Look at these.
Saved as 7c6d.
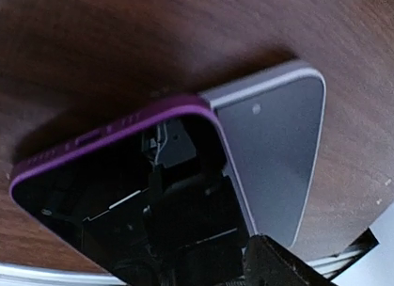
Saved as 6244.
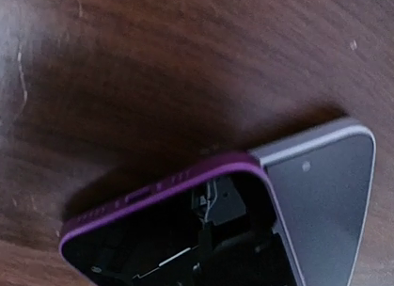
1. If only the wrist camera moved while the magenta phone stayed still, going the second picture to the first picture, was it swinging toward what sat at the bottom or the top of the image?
the bottom
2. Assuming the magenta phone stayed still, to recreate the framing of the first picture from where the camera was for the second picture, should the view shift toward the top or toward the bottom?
toward the bottom
